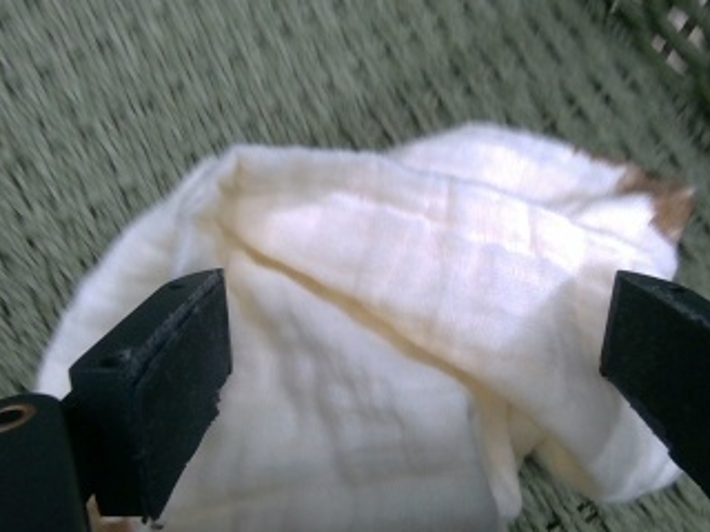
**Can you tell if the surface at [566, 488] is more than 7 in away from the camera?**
no

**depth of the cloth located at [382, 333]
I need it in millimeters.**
about 122 mm

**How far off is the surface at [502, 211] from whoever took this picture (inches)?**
about 4.6 in

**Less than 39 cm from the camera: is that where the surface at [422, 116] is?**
yes

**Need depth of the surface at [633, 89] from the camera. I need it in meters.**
about 0.152 m

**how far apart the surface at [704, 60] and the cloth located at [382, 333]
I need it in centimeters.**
about 12.3 cm

